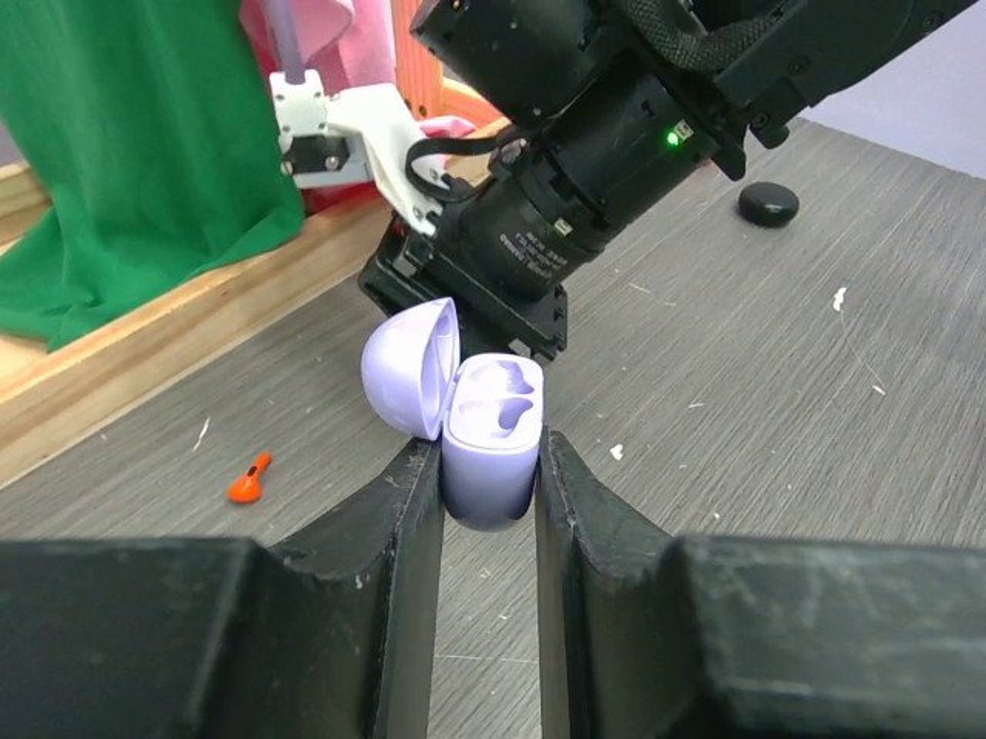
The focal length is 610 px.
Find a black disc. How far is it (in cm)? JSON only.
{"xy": [768, 203], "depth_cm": 50.2}
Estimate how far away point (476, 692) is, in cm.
25.9
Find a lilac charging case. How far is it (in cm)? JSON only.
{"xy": [481, 404], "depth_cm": 13.2}
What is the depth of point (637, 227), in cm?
50.4
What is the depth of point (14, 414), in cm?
30.5
